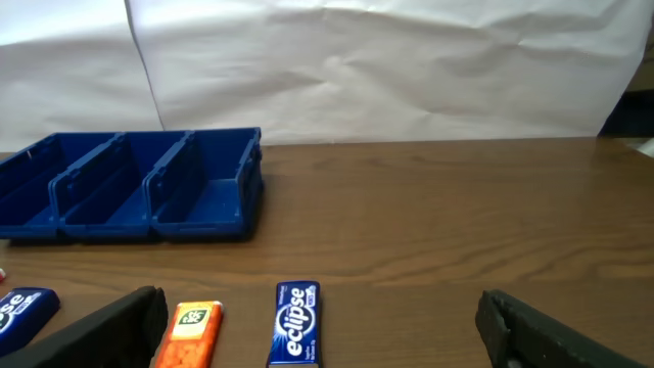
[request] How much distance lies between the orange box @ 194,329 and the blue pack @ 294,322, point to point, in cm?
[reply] ~8.0 cm.
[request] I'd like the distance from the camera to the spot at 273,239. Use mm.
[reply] ~383 mm.
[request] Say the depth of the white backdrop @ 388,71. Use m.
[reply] ~0.540 m.
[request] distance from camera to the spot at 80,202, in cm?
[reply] ~37.3 cm.
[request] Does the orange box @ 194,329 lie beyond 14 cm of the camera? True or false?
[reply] True.
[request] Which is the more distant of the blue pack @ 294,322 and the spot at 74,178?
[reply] The spot at 74,178.
